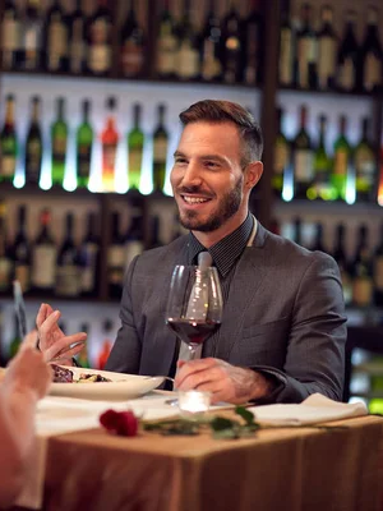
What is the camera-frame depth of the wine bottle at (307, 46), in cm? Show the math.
Edges: (306, 3), (306, 89)
Real size across the line of sight ≈ 34.3 cm
Size in the image = 89 − 3 = 86 px
Focal length ≈ 1060 px
Depth = focal length × real size / size in the image = 1060 × 34.3 / 86 = 422.8 cm
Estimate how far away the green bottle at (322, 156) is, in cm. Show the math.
Edges: (320, 115), (330, 199)
Real size across the line of sight ≈ 34.3 cm
Size in the image = √((330 − 320)² + (199 − 115)²) = 85 px
Depth = focal length × real size / size in the image = 1060 × 34.3 / 85 = 427.7 cm
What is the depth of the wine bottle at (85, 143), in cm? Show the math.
Edges: (85, 99), (84, 188)
Real size across the line of sight ≈ 35.6 cm
Size in the image = √((85 − 84)² + (188 − 99)²) = 89 px
Depth = focal length × real size / size in the image = 1060 × 35.6 / 89 = 424.0 cm
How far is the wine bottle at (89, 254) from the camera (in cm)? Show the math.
Edges: (91, 212), (86, 296)
Real size across the line of sight ≈ 33.2 cm
Size in the image = √((91 − 86)² + (296 − 212)²) = 84 px
Depth = focal length × real size / size in the image = 1060 × 33.2 / 84 = 419.0 cm
